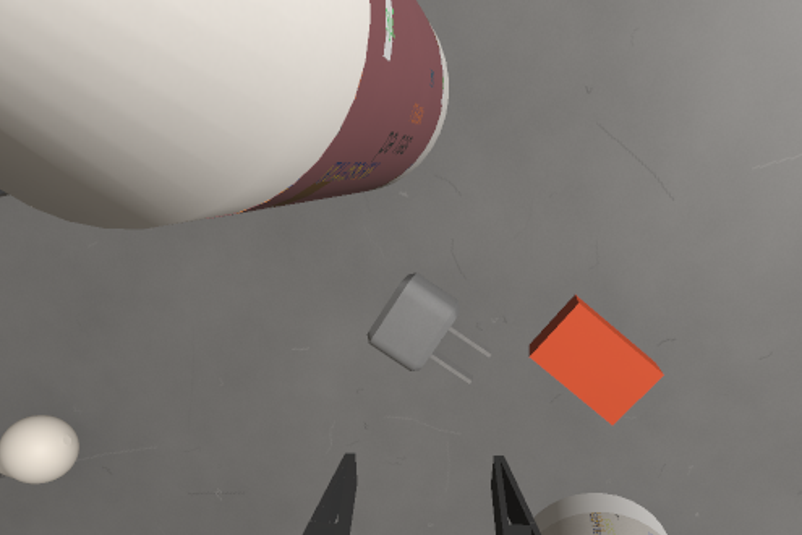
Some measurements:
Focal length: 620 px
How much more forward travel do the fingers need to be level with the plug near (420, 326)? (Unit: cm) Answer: 6.8 centimeters along the approach axis.
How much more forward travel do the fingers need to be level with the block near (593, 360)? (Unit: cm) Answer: 6.4 centimeters along the approach axis.
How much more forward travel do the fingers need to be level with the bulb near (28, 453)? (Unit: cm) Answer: 6.8 centimeters along the approach axis.
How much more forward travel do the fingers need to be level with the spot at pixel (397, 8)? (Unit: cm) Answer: 2.0 centimeters along the approach axis.
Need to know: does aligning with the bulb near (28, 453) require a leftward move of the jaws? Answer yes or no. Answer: Yes
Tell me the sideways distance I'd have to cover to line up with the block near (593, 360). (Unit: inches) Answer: From here, 2.3 inches to the right.
